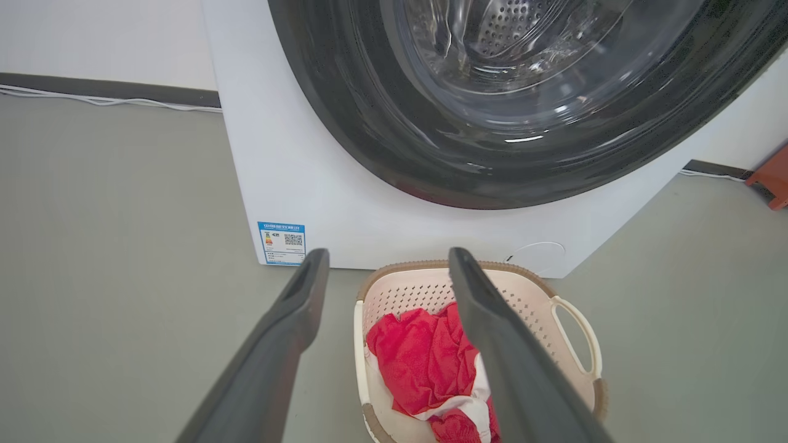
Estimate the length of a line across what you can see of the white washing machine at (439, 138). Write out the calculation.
Actual size ~ 58.7 cm
Edges: (229, 138), (702, 138)
Size in pixels = 702 - 229 = 473 px
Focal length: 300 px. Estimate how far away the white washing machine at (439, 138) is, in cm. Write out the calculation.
Depth = focal length * actual size / size in pixels = 300 * 58.7 / 473 = 37.2 cm
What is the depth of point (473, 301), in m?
0.080
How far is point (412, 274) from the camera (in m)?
0.443
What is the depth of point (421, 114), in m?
0.330
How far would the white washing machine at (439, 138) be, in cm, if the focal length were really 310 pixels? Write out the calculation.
Depth = focal length * actual size / size in pixels = 310 * 58.7 / 473 = 38.5 cm
